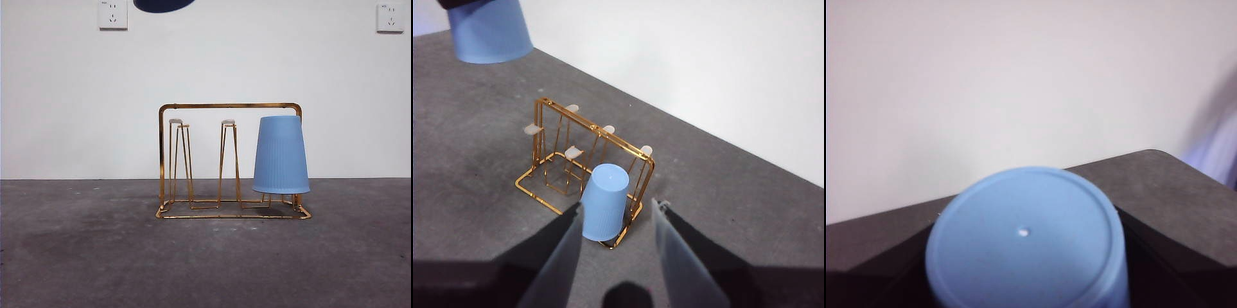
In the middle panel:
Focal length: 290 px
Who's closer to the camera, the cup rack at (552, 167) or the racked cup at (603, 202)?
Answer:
the racked cup
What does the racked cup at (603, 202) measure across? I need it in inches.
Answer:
2.7 inches
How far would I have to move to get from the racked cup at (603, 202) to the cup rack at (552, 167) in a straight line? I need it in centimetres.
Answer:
22.8 centimetres
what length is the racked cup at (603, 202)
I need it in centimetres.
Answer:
12.8 centimetres
